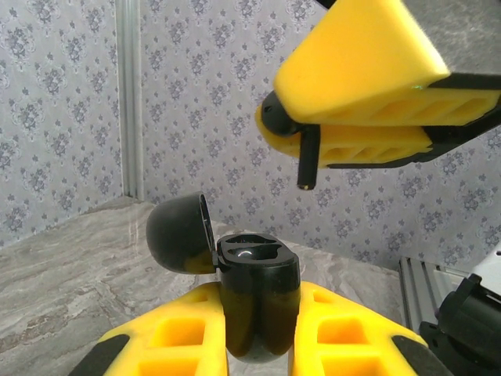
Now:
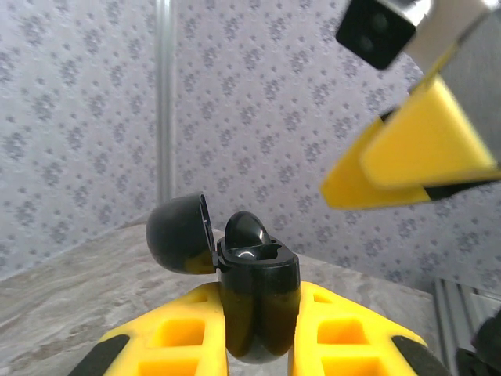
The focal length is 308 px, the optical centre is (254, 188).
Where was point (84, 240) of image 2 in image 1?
[43, 227]
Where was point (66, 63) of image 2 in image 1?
[13, 32]
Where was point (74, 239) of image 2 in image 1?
[32, 226]
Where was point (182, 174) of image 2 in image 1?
[150, 157]
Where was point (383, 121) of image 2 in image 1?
moved
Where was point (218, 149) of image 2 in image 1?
[187, 130]
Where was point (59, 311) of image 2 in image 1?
[15, 303]
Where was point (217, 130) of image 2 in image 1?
[186, 111]
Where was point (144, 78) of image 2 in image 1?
[106, 53]
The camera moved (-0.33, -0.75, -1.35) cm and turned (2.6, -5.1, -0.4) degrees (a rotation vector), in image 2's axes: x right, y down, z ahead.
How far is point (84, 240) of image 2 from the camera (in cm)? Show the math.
In image 1: (43, 227)
Lens distortion: small
Corrected for the turn = (43, 227) rotated by (-2.6, 5.1, 0.4) degrees = (80, 237)
Parallax in x = 80 - 84 = -4 px, too small to triangulate
Depth ≈ 71.0 cm
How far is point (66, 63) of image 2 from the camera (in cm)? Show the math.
In image 1: (13, 32)
Lens distortion: small
Corrected for the turn = (13, 32) rotated by (-2.6, 5.1, 0.4) degrees = (60, 57)
Parallax in x = 60 - 66 = -6 px, too small to triangulate
Depth ≈ 59.2 cm
